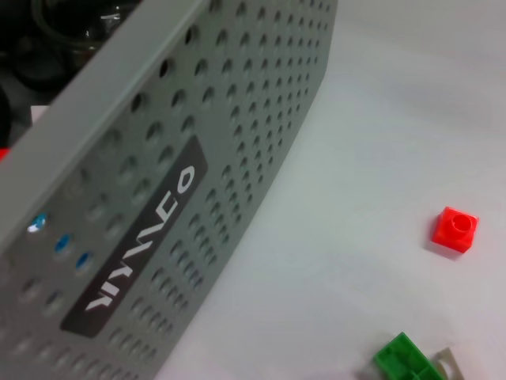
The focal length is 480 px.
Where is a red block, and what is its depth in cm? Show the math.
Position in the image: (456, 229)
Edges: (447, 247), (460, 212)
Span in pixels = sqrt((460 - 447)^2 + (247 - 212)^2) = 37 px
Physical span: about 1.8 cm
Depth = focal length * physical span / span in pixels = 480 * 1.8 / 37 = 23.4 cm
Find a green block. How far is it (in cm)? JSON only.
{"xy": [405, 360], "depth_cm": 20.0}
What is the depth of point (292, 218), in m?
0.24
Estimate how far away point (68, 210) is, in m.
0.09
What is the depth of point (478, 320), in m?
0.21
